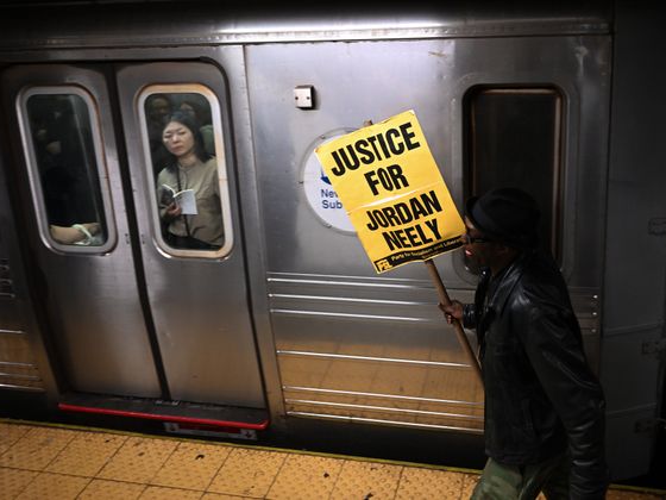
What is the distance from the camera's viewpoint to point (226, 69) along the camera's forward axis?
12.4 feet

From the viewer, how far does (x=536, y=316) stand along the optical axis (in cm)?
258

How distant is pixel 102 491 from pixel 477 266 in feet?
8.40

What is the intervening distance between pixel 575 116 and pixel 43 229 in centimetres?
322

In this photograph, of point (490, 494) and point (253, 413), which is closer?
point (490, 494)

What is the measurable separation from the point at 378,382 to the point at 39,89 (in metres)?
2.63

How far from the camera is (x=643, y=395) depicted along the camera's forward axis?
378 cm

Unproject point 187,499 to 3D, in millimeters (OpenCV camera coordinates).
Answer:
(-839, 1435, 4114)

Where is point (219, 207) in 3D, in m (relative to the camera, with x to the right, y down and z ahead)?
(-0.66, -0.24, 4.14)

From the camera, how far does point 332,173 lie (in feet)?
10.2

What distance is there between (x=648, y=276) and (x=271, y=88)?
2.13m

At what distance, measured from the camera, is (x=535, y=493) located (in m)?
2.95

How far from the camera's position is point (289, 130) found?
3.77 meters

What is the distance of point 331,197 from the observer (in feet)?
12.5

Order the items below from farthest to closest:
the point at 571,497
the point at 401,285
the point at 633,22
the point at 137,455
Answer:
the point at 137,455 → the point at 401,285 → the point at 633,22 → the point at 571,497

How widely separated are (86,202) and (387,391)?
2155 mm

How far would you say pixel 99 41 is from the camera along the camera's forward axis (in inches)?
154

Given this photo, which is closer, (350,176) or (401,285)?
(350,176)

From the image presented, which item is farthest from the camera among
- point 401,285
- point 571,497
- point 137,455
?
point 137,455

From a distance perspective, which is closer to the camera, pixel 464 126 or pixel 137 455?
pixel 464 126

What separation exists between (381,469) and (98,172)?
2.44 metres

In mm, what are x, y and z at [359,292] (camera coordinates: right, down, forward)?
(147, 232, 3927)

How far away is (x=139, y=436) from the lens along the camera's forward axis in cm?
473
